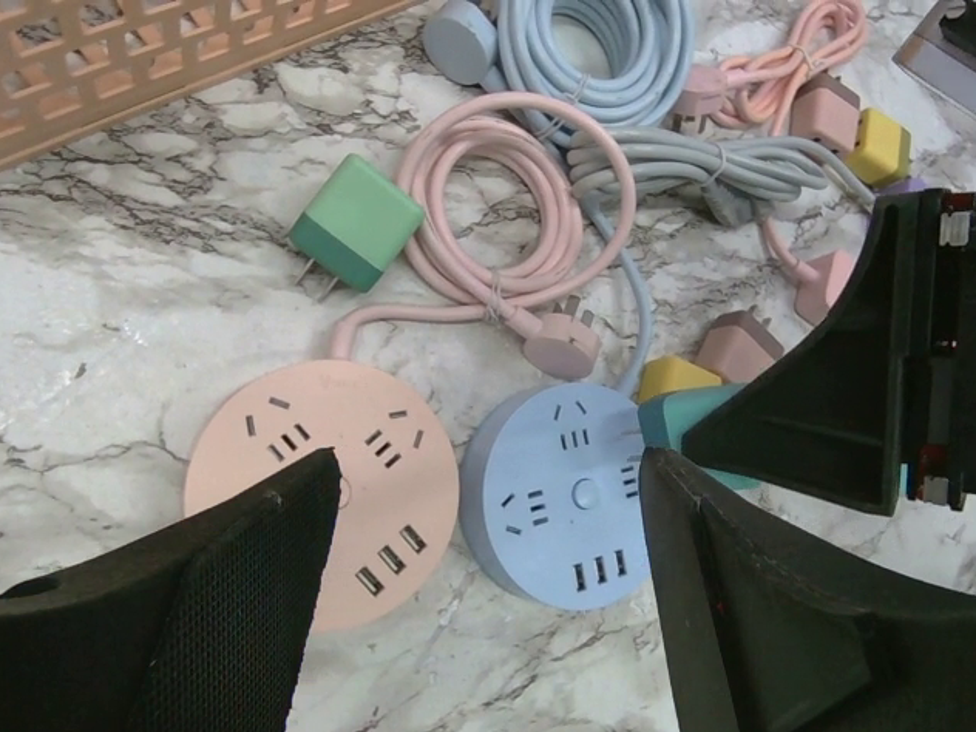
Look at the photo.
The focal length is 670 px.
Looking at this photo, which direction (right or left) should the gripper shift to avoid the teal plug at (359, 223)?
Right.

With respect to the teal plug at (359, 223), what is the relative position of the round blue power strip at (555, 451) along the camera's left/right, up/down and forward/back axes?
3 inches right, 4 inches down, 1 inch forward.

